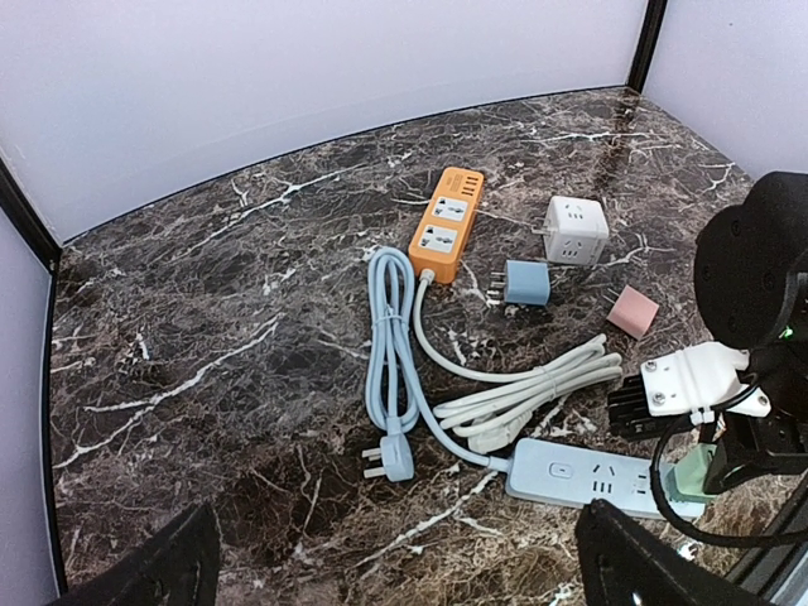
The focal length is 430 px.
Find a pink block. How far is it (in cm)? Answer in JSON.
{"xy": [633, 314], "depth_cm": 38.0}
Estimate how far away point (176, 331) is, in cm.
41.4
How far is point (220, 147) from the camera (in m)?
0.562
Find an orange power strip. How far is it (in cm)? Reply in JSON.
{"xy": [442, 234], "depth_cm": 44.1}
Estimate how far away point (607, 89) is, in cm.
74.7
